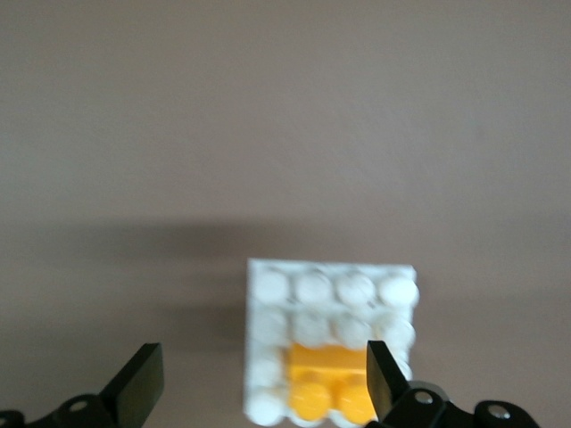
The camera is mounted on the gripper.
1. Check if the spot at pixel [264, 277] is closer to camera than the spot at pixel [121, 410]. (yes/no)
no
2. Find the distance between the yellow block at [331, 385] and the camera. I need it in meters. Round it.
0.23
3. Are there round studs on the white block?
Yes, the white block has round studs on it.
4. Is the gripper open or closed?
Open
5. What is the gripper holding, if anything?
Nothing between its fingers
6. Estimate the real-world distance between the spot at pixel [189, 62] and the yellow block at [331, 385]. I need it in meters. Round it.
0.26
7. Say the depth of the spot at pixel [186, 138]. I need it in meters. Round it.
0.27
